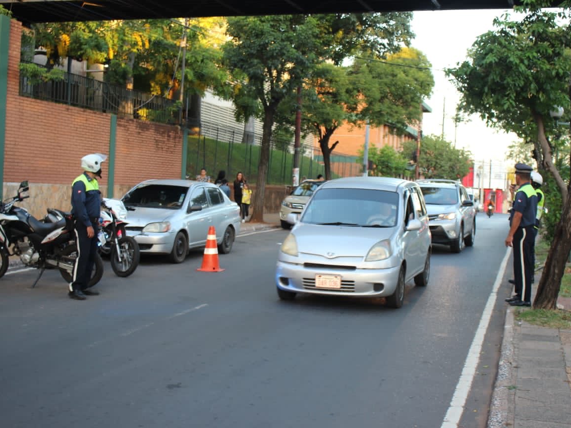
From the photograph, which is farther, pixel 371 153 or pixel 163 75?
pixel 371 153

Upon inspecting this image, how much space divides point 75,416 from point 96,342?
2.35m

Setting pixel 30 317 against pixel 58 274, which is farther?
pixel 58 274

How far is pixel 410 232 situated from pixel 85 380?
5.95 metres

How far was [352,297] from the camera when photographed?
10393mm

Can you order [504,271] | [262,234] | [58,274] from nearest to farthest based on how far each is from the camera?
[58,274], [504,271], [262,234]

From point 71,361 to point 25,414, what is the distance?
1.49 meters

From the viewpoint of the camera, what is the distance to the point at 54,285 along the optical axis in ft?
36.0

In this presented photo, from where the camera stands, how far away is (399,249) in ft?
32.5

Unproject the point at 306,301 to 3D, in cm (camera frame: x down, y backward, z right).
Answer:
(124, -1025, 30)

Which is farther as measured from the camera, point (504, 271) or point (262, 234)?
point (262, 234)

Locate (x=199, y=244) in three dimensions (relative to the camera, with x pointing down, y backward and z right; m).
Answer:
(0.62, -14.86, -1.77)

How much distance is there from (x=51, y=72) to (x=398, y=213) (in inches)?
448

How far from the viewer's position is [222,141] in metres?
29.7

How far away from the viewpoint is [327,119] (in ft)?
108

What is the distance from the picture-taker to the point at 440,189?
1966cm

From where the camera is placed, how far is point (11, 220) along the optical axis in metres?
10.6

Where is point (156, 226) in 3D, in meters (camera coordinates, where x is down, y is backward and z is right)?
(0.22, -13.44, -2.38)

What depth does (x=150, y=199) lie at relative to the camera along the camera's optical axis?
14715mm

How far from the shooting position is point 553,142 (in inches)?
971

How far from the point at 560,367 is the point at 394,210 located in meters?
4.31

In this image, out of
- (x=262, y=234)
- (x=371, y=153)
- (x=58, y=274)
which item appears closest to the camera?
(x=58, y=274)

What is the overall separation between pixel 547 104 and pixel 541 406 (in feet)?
34.2
